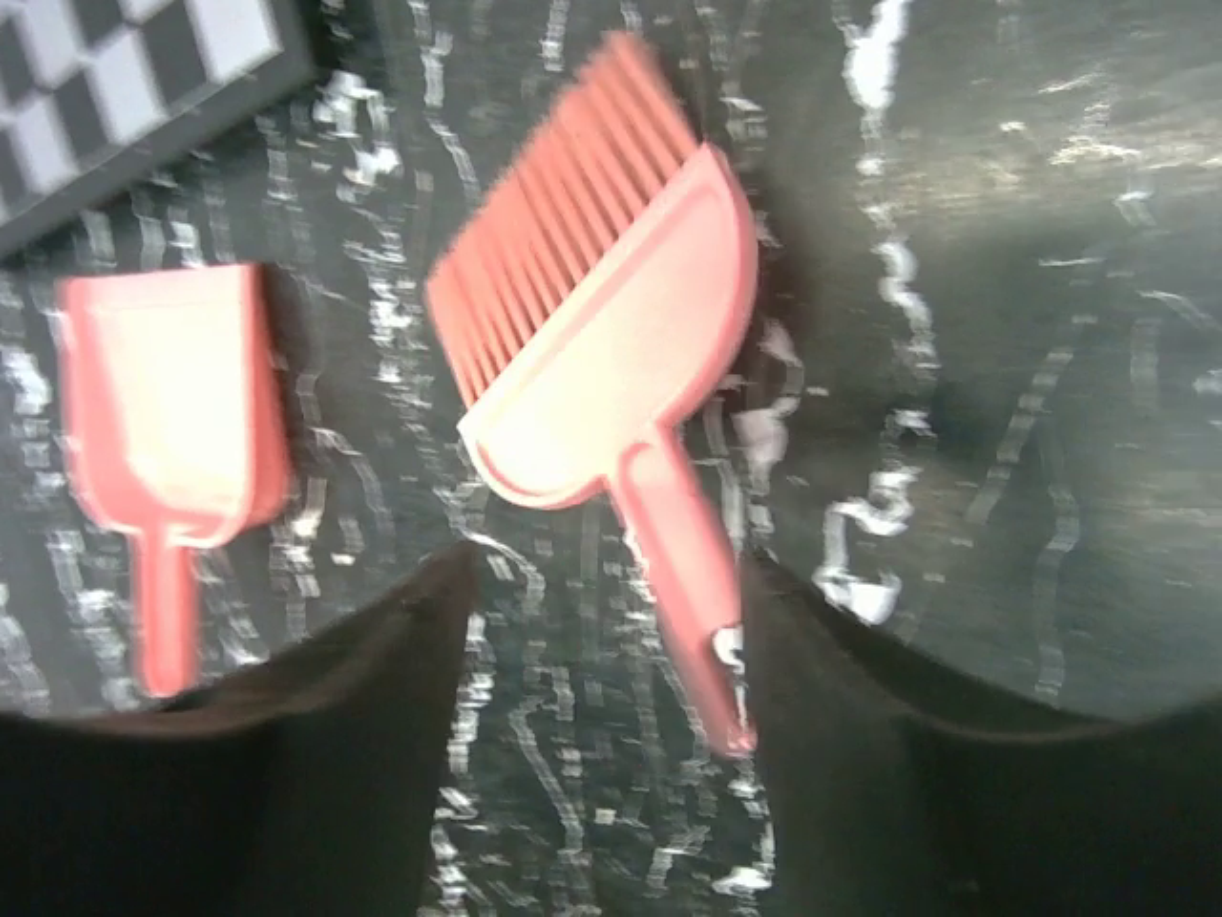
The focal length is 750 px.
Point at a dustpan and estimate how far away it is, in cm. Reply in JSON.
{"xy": [172, 400], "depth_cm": 37.6}
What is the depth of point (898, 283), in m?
0.208
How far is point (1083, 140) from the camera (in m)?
0.181
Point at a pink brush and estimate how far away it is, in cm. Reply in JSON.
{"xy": [592, 297], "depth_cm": 21.4}
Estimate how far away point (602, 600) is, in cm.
28.5
